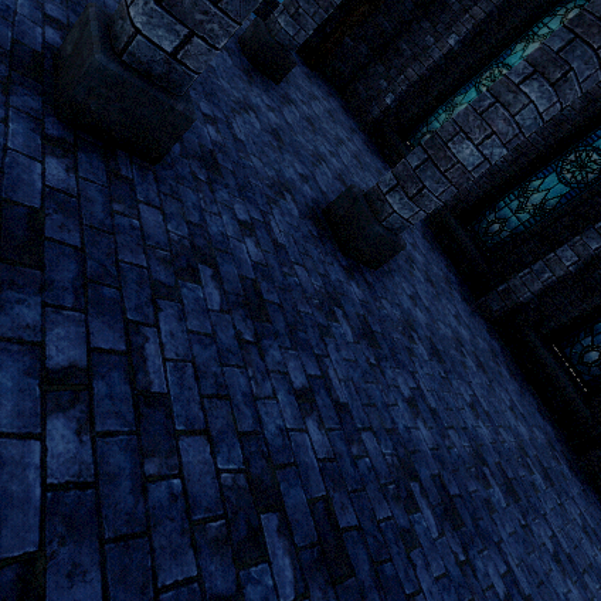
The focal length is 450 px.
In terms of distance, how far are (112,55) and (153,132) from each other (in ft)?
1.69

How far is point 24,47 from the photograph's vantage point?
9.36 feet

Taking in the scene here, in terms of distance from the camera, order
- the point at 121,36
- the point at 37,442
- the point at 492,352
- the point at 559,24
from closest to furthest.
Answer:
1. the point at 37,442
2. the point at 121,36
3. the point at 492,352
4. the point at 559,24

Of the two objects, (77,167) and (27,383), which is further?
(77,167)

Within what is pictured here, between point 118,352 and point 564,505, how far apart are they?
5722 mm

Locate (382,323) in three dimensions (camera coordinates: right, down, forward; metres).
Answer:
(0.84, 0.22, 4.66)

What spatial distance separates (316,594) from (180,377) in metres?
1.16

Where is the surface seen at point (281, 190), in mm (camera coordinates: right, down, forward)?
(-200, -1187, 4735)

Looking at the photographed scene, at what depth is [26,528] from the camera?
1515mm

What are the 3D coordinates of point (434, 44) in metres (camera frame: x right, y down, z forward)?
(3.30, -6.31, 10.48)

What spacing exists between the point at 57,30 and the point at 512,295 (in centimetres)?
792

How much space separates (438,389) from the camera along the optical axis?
4.78 m

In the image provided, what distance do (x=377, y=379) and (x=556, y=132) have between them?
24.8ft

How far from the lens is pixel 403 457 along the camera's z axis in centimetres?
347

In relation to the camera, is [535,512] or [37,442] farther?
[535,512]

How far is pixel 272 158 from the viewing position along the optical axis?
513 centimetres

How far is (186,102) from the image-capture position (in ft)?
9.63

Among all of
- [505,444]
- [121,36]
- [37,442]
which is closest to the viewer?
[37,442]

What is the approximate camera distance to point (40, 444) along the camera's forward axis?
167 centimetres

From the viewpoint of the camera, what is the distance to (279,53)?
686cm

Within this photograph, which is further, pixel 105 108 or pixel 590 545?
pixel 590 545

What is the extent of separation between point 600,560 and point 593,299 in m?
4.03

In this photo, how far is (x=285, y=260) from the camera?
3.88m
